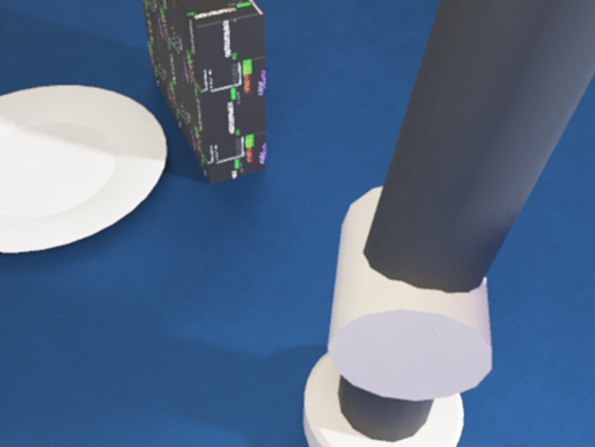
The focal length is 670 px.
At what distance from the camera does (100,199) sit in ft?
2.106

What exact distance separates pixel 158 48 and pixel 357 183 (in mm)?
261

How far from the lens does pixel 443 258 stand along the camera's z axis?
0.316 metres

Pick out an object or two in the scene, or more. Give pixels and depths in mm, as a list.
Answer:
- plate (37, 168): 677 mm
- box (204, 48): 562 mm

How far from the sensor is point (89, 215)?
622mm

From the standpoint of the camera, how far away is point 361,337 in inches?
13.63

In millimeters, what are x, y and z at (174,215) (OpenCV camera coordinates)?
(-118, -7, 641)

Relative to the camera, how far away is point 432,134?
278 mm

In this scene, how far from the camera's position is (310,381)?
48.4 centimetres

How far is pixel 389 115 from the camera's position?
2.489 feet

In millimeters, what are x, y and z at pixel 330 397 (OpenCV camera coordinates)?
(23, 122, 474)

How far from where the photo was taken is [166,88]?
74.5 centimetres
